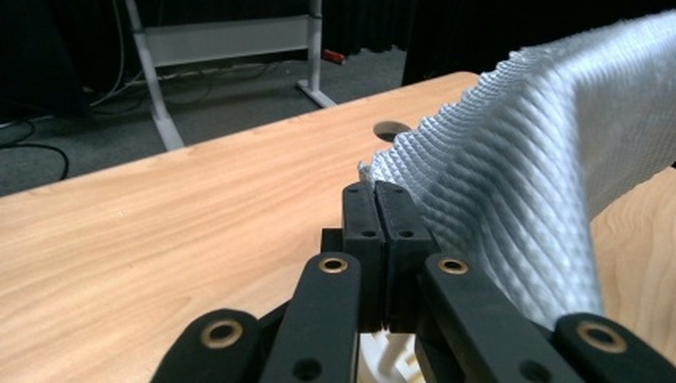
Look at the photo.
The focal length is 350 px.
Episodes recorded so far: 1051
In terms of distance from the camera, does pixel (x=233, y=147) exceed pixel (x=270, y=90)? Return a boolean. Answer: false
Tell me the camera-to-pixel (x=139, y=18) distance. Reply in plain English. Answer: The z-distance from the camera to pixel (x=139, y=18) is 121.0cm.
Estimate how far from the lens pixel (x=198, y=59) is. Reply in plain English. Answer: Pixel (x=198, y=59) lies at roughly 141.2cm from the camera.
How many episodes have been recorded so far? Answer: So far, 1051 episodes have been recorded.
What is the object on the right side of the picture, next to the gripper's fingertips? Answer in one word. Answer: Cloth
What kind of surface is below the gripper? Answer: A light wooden tabletop
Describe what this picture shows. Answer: A black robot gripper is at a grey, ribbed piece of fabric above a wooden table, with a metal stand and cables on the floor behind.
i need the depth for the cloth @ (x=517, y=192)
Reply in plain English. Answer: The camera sees the cloth @ (x=517, y=192) at a depth of 9.6cm.
